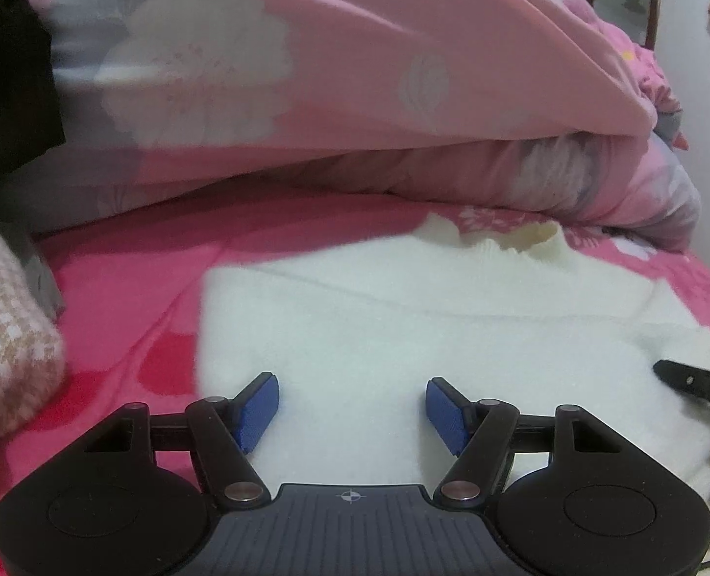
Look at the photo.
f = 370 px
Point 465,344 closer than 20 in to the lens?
Yes

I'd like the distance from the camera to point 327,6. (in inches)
6.6

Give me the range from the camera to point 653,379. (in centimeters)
19.0

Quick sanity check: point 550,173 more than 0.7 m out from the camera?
No

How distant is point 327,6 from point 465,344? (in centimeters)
20.9

